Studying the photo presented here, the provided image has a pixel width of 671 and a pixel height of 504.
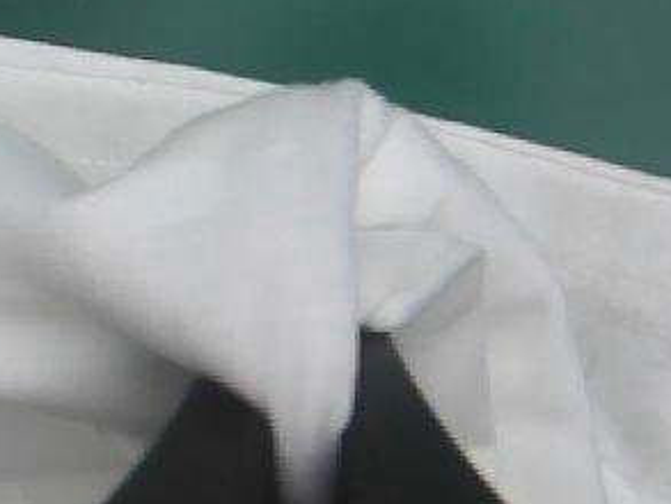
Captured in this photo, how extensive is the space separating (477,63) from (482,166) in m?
0.017

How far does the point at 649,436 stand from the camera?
18.3 cm

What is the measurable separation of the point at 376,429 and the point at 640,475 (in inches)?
3.96

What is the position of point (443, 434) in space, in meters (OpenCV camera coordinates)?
(0.009, 0.015, 0.097)

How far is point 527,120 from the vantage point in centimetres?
18.0

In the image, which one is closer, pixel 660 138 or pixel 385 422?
pixel 385 422

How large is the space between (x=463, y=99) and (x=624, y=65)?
0.083ft

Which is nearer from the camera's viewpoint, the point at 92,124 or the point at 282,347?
the point at 282,347

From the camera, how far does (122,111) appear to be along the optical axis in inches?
7.01

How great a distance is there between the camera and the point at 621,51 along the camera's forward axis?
177mm

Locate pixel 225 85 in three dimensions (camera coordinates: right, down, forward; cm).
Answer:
(-1.8, -2.6, 17.8)

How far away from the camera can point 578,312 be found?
0.178 meters

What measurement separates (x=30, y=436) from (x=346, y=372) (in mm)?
80

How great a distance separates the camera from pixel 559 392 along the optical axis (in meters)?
0.170

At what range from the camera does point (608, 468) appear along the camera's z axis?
0.605ft

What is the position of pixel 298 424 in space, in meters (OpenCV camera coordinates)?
(-0.003, 0.015, 0.100)

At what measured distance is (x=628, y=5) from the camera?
0.176 metres

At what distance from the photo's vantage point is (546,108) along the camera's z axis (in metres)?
0.179

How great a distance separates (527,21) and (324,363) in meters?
0.089

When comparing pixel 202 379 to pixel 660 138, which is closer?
pixel 202 379
